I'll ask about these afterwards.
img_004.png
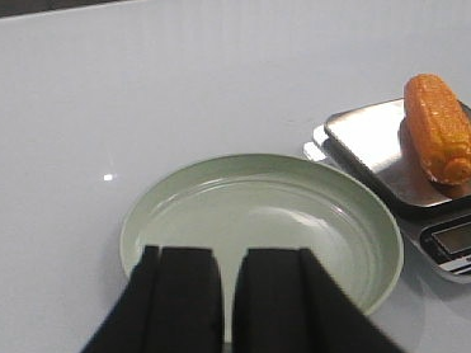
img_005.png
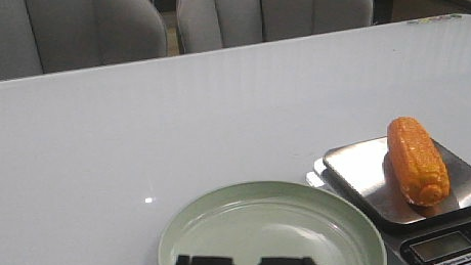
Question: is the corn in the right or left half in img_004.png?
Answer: Right.

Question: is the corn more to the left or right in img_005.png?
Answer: Right.

